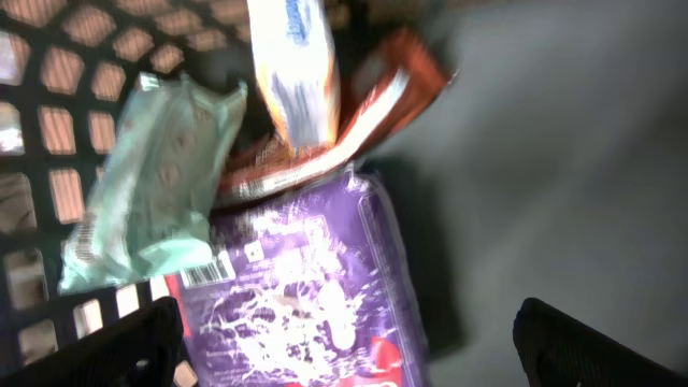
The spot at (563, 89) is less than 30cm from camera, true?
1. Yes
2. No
1. Yes
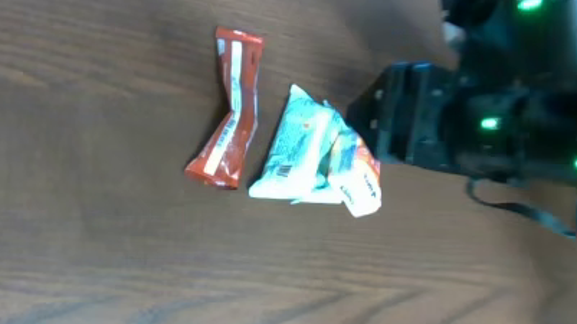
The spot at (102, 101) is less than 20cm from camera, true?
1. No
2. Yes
1. No
